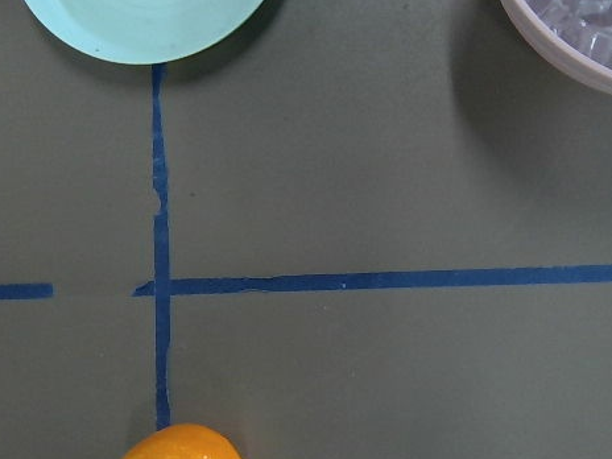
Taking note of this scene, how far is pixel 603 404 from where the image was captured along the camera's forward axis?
1.131ft

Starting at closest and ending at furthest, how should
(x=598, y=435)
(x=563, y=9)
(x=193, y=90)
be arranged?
(x=563, y=9), (x=598, y=435), (x=193, y=90)

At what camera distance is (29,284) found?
400mm

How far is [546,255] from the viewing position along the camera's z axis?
1.154ft

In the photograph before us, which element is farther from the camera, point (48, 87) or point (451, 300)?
point (48, 87)

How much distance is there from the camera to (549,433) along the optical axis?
0.349 metres

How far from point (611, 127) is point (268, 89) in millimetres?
206

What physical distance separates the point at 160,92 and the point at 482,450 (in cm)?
29.3

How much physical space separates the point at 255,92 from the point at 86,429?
236 millimetres

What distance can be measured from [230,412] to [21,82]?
252mm

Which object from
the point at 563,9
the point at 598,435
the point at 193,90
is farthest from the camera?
the point at 193,90

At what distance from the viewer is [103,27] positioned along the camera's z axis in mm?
391

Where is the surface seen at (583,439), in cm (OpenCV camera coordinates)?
(15.9, 12.1, 34.6)

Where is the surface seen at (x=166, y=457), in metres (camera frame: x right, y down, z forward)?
(-0.074, 0.121, 0.330)

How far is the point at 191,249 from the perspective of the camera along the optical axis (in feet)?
1.259

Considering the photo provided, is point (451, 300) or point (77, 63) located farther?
point (77, 63)

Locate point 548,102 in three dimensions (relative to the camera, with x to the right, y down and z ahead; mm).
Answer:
(143, -75, 354)

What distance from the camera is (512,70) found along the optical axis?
0.358 metres

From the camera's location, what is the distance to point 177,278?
0.385 m

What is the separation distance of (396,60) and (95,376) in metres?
0.272

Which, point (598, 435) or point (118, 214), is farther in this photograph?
point (118, 214)

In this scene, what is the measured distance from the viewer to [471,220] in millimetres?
359

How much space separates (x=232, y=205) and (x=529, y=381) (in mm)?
206
